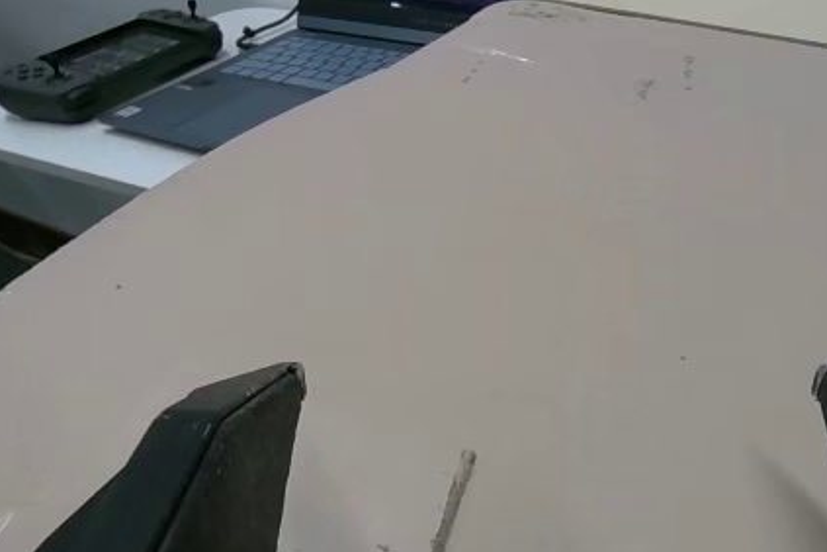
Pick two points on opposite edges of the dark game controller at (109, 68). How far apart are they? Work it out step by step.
Physical size ≈ 20.5 cm
Opposite edges: (6, 111), (216, 26)
Apparent size = √((216 - 6)² + (111 - 26)²) = 227 px
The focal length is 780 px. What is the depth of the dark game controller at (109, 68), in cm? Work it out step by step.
Distance = focal length · physical size / apparent size = 780 · 20.5 / 227 = 70.4 cm
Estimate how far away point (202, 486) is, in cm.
7.0
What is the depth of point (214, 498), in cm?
7.2
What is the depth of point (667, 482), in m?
0.12
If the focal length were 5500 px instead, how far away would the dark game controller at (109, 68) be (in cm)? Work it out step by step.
Distance = focal length · physical size / apparent size = 5500 · 20.5 / 227 = 496.7 cm
